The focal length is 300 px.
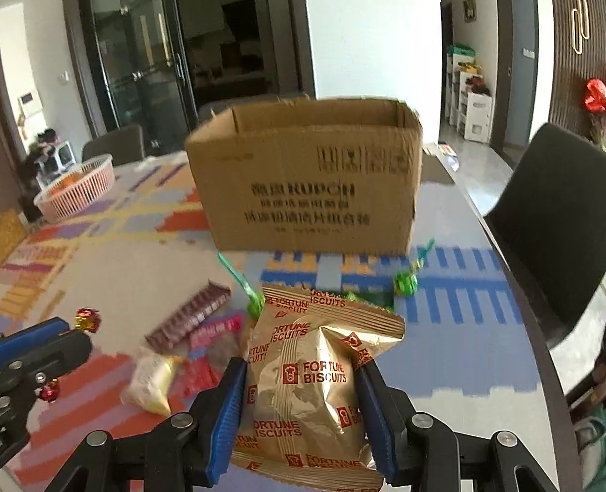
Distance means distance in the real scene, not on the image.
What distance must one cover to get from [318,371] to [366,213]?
9.07 inches

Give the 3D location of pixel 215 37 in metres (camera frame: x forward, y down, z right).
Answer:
(3.056, -2.753, -1.102)

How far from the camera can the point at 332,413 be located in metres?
0.080

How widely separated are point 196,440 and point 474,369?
0.761 feet

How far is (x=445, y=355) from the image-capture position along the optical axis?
0.222m

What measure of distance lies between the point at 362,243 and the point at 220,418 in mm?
273

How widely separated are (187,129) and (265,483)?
189.0cm

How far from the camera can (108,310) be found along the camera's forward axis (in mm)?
306

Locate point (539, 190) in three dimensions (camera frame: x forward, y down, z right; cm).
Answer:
(55.3, -15.9, 57.5)

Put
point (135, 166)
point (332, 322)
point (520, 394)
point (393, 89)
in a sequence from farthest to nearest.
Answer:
point (393, 89) → point (135, 166) → point (520, 394) → point (332, 322)

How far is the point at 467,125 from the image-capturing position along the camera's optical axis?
2946mm

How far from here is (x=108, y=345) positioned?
263 mm

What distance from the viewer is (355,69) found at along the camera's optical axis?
1213 mm

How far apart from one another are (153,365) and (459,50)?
14.362ft

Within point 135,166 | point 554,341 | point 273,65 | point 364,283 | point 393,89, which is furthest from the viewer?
point 273,65

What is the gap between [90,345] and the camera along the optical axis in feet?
0.400

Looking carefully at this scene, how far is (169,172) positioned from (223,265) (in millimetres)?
441

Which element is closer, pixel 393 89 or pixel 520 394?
pixel 520 394

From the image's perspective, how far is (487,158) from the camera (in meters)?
2.596

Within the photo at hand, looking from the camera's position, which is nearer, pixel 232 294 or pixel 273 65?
pixel 232 294

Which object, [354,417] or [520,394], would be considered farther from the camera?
[520,394]

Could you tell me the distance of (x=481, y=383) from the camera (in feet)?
0.640

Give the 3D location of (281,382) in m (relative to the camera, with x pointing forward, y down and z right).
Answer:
(0.089, 0.044, -0.007)
